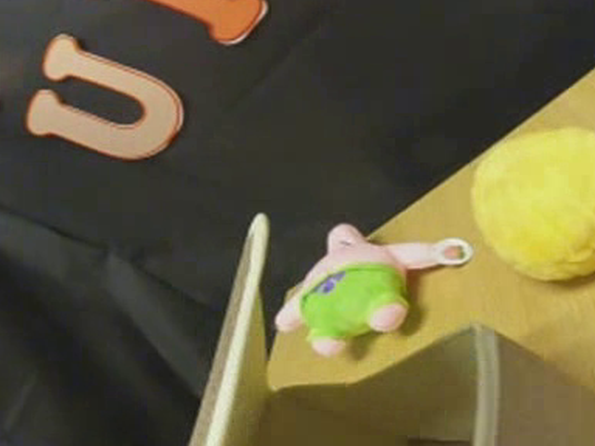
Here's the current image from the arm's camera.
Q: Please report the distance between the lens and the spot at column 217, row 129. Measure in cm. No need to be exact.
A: 71 centimeters
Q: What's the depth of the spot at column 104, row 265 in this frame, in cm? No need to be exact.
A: 91 centimeters
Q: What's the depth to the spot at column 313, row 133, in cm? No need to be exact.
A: 70 centimeters
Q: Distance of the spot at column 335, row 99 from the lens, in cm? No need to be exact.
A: 66 centimeters
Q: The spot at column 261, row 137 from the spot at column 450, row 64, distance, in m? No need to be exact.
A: 0.31 meters
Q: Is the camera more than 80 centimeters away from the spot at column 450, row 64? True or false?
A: false
